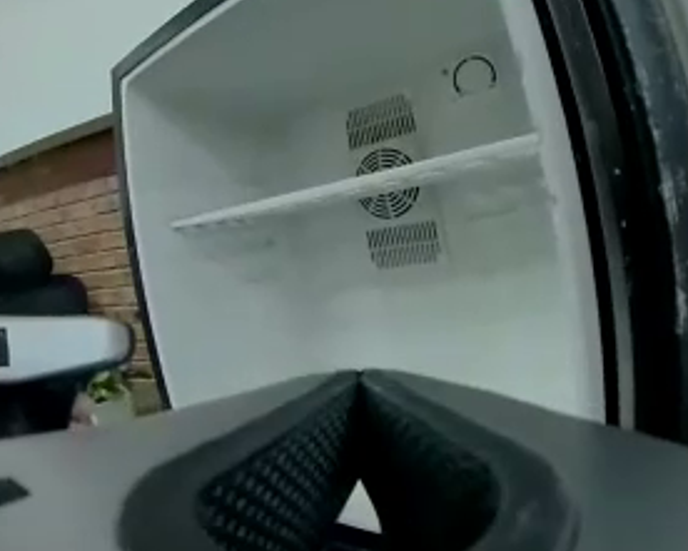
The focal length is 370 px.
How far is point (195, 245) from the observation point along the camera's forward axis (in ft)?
1.35

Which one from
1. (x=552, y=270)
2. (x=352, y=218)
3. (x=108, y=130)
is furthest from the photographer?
(x=108, y=130)

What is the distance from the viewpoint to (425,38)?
0.31m

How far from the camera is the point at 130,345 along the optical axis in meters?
0.20

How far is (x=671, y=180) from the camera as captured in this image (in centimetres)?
9.3

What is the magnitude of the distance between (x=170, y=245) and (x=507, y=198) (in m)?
0.36

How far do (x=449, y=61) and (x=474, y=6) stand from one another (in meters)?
0.10

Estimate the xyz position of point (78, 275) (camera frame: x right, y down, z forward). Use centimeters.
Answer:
(-90.4, 4.0, 117.9)

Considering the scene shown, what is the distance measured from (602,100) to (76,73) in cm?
131.2

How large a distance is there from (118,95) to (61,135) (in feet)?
3.09

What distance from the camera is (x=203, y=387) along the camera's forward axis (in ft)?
1.33

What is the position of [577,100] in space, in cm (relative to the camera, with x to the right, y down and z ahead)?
(9.1, -6.3, 11.9)

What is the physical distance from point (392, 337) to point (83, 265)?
1163mm

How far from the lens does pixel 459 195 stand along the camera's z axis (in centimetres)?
38.7

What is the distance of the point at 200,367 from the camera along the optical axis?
40.7 centimetres

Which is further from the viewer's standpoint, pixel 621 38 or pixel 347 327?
pixel 347 327

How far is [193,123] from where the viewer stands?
405mm

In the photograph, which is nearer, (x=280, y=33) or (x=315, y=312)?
(x=280, y=33)

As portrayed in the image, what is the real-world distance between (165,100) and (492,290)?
1.330 ft

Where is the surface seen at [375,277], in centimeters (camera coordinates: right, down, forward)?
(3.8, 0.4, 46.8)

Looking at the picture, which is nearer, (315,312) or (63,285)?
(315,312)

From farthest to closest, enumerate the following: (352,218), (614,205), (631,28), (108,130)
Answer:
(108,130)
(352,218)
(614,205)
(631,28)

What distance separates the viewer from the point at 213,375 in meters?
0.42
